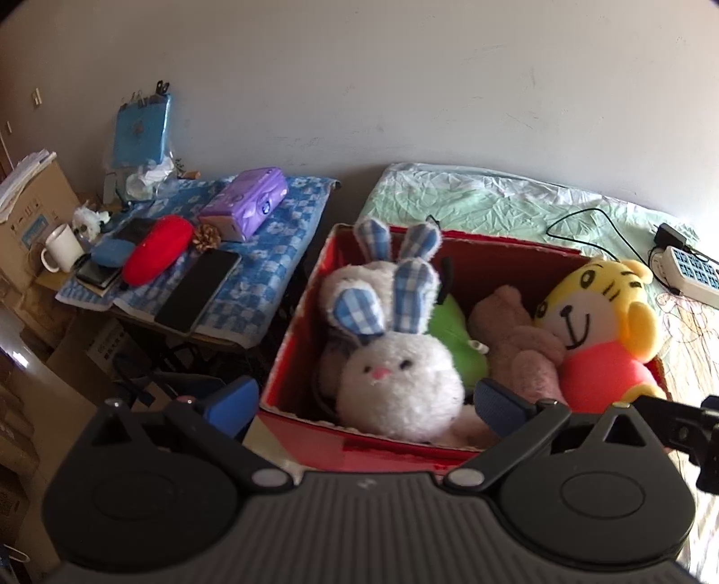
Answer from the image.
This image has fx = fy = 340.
### Which is nearer in depth, the brown bear near <517, 350> or the red shirt near <604, 376>?
a) the brown bear
b) the red shirt
b) the red shirt

### How much farther into the scene does the red pouch near <157, 255> lie than the red cardboard box near <299, 316>?
a) 23 centimeters
b) 11 centimeters
a) 23 centimeters

### Give the depth of the purple tissue pack near <247, 206> relative to the camera.
a) 79 centimeters
b) 52 centimeters
b) 52 centimeters

### For the blue checked cloth near <278, 238> and pixel <461, 289>, how much farther from the camera is the first?
a) 43 centimeters
b) 21 centimeters
c) 5 centimeters
d) 11 centimeters
b) 21 centimeters

